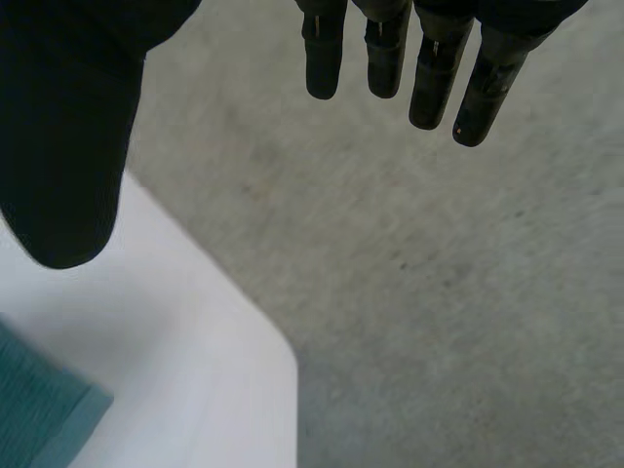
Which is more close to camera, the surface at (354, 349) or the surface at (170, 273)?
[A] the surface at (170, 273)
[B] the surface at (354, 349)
A
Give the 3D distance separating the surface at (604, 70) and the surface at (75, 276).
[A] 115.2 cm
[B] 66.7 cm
B
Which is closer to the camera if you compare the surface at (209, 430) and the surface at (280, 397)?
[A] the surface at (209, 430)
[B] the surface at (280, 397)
A
